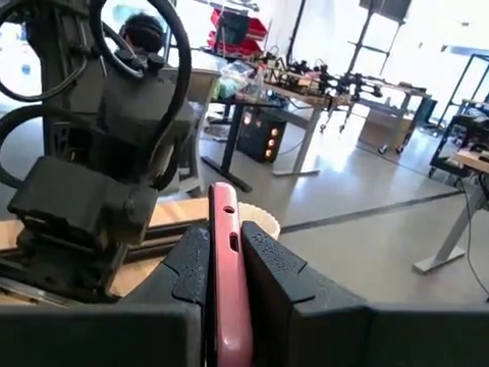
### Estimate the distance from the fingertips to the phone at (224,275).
2.9 centimeters

